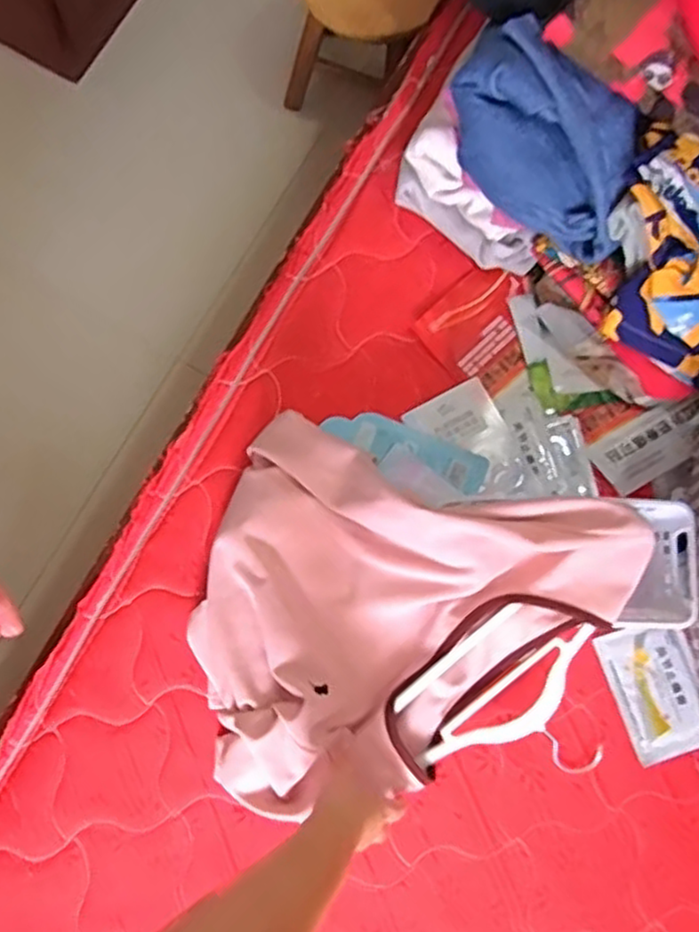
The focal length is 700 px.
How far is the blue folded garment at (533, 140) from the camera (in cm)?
69.4
